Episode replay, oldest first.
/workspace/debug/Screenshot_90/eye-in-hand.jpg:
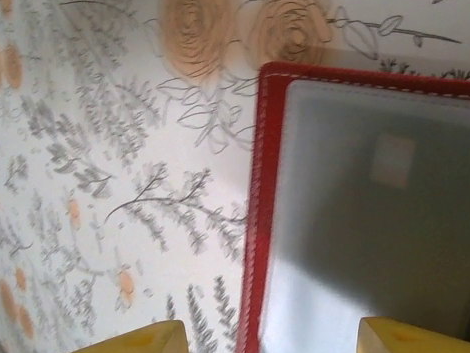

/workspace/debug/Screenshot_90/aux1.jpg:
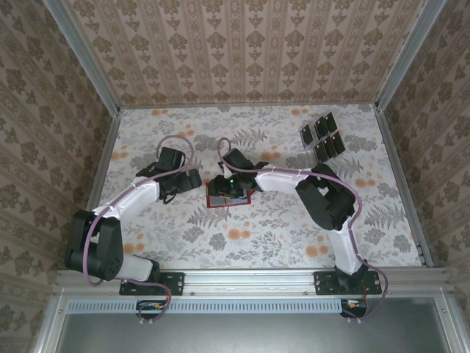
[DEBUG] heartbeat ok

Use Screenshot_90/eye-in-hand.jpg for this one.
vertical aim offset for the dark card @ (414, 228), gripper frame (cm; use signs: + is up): 2.7
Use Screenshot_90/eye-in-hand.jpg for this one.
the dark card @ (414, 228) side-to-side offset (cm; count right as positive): 3.1
